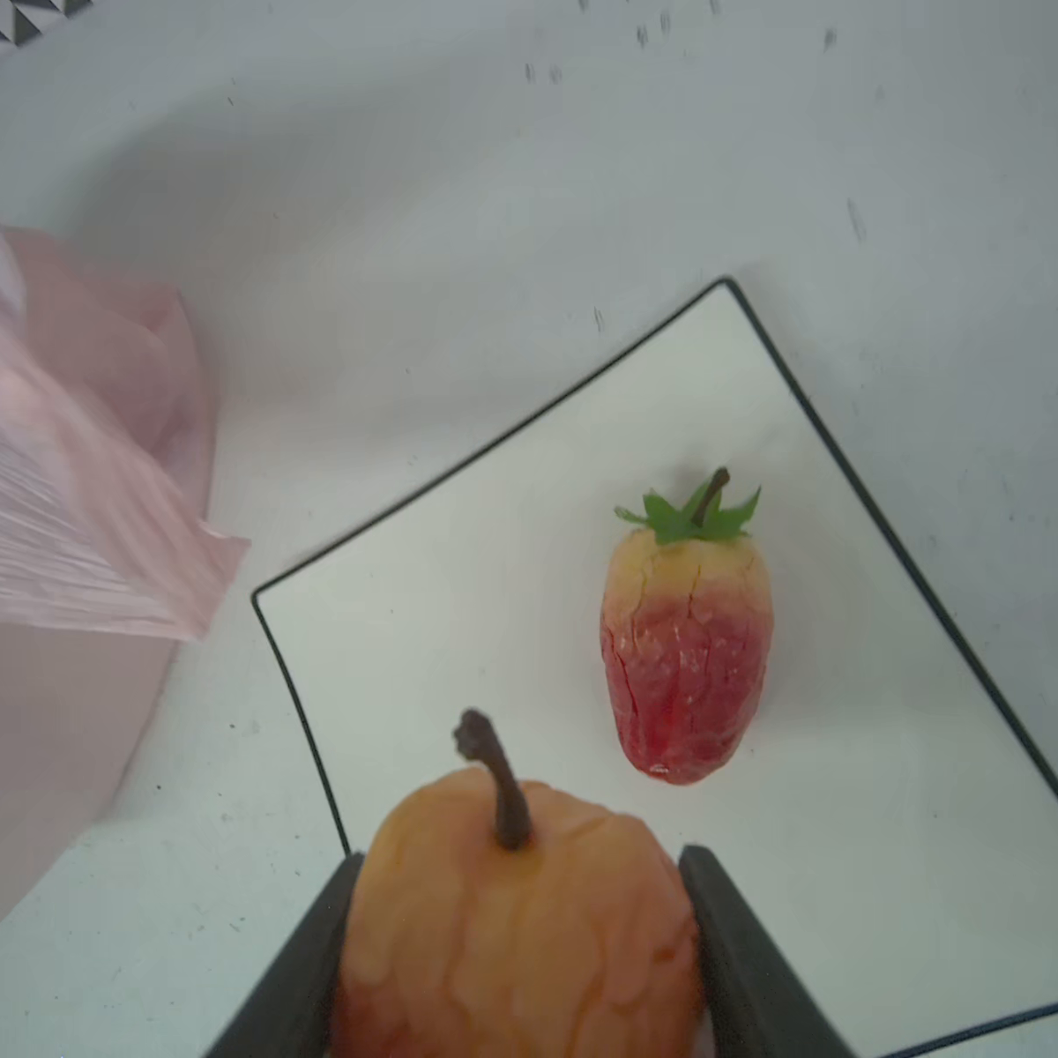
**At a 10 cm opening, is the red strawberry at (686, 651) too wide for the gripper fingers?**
No

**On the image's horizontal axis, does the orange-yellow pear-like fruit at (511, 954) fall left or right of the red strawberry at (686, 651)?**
Left

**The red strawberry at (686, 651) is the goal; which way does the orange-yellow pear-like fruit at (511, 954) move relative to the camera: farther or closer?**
Farther

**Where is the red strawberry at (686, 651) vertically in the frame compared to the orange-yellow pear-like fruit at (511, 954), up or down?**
Up

